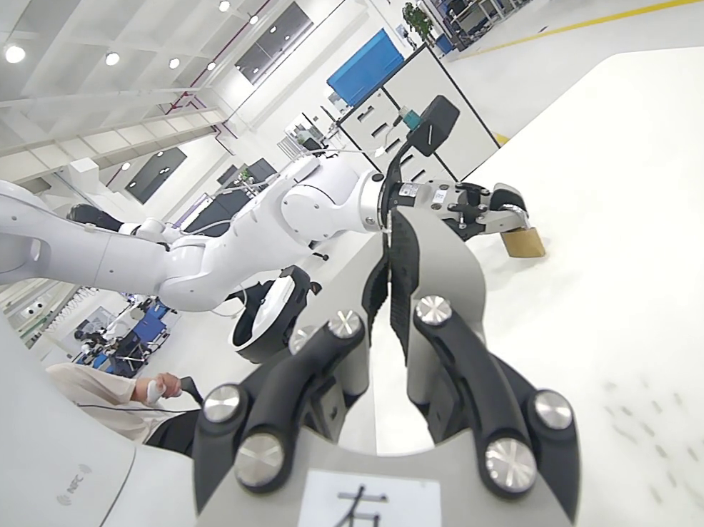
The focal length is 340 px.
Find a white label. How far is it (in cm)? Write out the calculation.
Pixel: (350, 517)
Endpoints: (299, 512), (441, 525)
Size in pixels = sqrt((441 - 299)**2 + (525 - 512)**2) = 143 px
Actual size ~ 2.2 cm
Depth = focal length * actual size / size in pixels = 340 * 2.2 / 143 = 5.2 cm
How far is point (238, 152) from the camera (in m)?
5.94
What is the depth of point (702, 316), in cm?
21.6
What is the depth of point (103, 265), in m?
0.49
